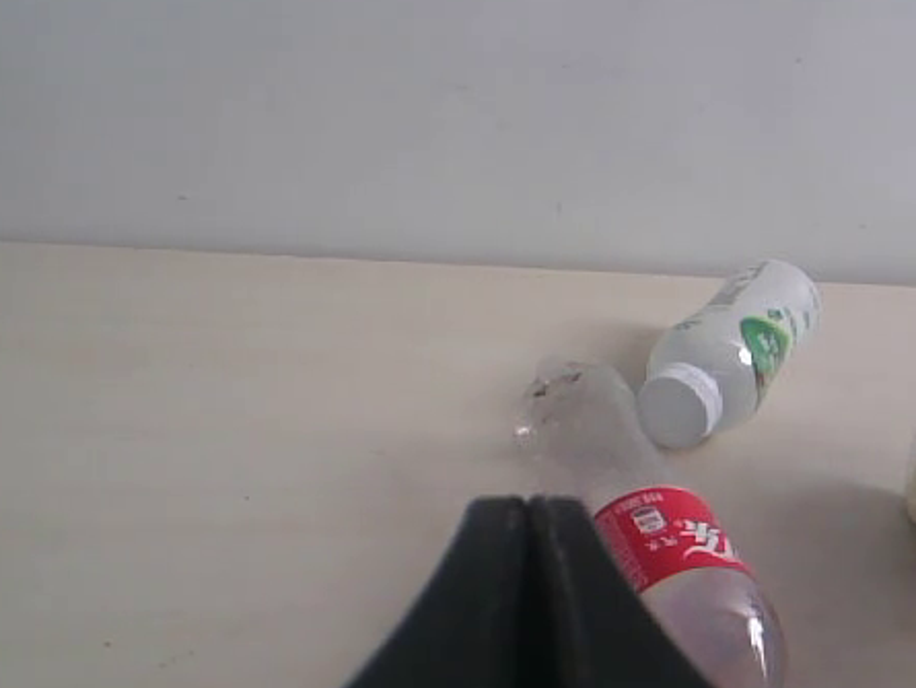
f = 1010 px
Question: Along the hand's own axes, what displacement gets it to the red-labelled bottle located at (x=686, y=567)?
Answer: Right 2.2 in; down 5.7 in; forward 8.1 in

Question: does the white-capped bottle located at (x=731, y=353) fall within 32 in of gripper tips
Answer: Yes

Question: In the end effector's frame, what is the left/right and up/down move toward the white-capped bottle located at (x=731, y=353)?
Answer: Right 4.2 in; down 5.5 in

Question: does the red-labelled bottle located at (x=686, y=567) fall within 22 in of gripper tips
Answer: Yes

